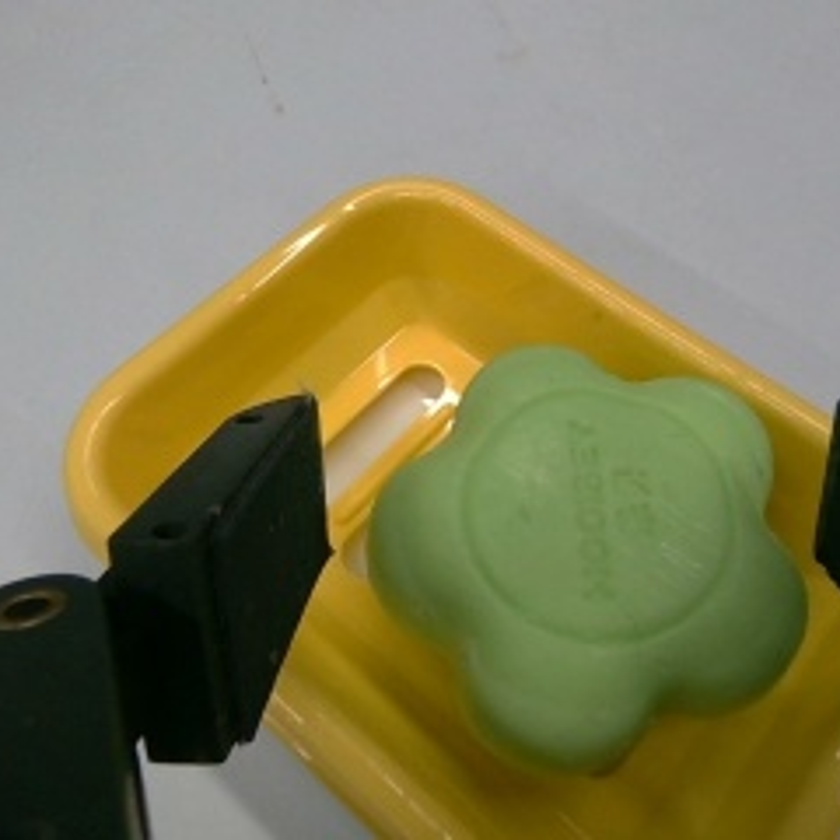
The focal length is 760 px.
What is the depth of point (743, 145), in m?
0.209
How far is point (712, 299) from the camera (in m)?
0.183
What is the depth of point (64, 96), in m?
0.215
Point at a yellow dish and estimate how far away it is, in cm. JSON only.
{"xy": [201, 376], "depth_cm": 13.6}
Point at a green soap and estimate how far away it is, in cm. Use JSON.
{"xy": [589, 554], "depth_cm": 10.3}
